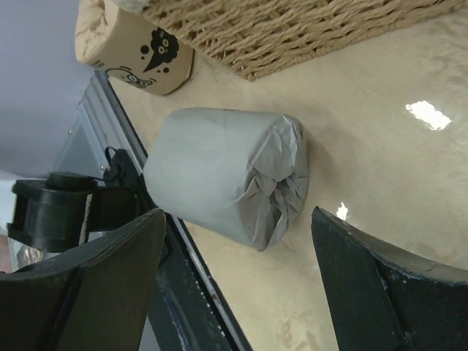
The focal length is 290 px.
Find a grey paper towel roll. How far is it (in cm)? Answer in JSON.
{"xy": [227, 170], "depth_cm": 19.6}
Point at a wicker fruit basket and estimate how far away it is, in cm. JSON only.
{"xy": [257, 38], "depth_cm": 23.6}
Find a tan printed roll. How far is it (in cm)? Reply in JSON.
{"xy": [115, 42], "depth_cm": 30.1}
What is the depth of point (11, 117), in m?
0.516
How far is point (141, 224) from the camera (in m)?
0.118
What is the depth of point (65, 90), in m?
0.534
